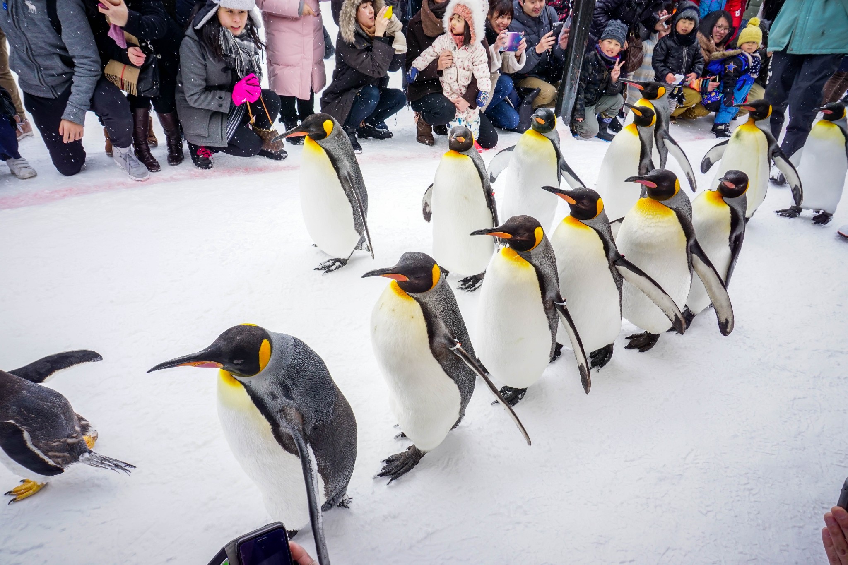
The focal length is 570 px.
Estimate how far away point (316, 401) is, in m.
1.875
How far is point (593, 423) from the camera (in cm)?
255.0
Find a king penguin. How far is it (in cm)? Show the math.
Position in the image: (423, 357)
Edge pixels: (411, 251), (433, 448)
Size in pixels = √((433 − 411)² + (448 − 251)²) = 198 px
True size ≈ 74.0 cm
Distance from the camera = focal length × true size / size in pixels = 570 × 74.0 / 198 = 213.0 cm
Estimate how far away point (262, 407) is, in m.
1.805
